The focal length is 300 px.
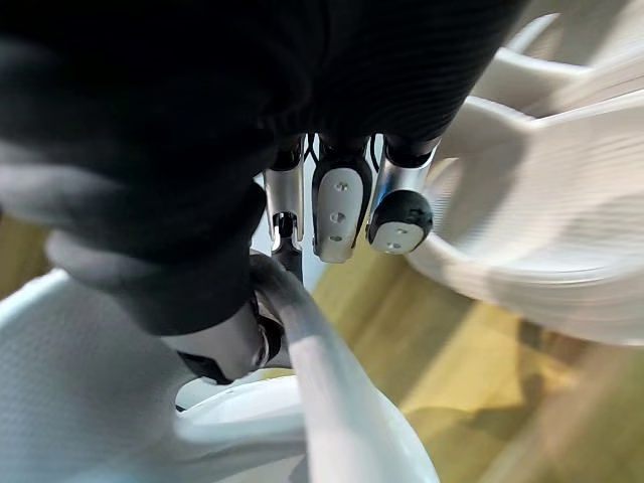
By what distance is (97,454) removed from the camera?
88 millimetres

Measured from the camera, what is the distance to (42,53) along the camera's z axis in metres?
0.03

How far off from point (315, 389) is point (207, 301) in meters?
0.03

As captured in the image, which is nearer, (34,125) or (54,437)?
(34,125)

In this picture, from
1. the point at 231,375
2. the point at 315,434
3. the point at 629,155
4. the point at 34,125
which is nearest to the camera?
the point at 34,125

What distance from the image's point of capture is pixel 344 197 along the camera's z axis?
102mm

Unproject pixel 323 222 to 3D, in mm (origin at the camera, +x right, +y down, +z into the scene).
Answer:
(4, -11, 112)

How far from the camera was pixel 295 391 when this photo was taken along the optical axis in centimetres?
8.9

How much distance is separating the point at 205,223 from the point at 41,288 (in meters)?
0.05

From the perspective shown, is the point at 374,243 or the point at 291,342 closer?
the point at 291,342

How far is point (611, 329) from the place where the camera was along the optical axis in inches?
4.14

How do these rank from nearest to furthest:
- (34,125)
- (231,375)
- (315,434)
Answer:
(34,125), (315,434), (231,375)

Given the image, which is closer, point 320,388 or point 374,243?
point 320,388

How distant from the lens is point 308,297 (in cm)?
8.6

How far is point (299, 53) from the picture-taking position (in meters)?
0.05

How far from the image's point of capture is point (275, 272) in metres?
0.09

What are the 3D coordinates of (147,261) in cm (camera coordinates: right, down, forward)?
(-2.9, 0.2, 5.3)

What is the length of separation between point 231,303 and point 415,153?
0.07 m

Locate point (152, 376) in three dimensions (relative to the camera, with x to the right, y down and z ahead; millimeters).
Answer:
(-46, 35, 86)

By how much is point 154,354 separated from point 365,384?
57 mm

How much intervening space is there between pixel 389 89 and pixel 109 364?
9.7 centimetres

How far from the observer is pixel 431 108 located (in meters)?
0.07

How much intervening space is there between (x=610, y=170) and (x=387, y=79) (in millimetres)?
106
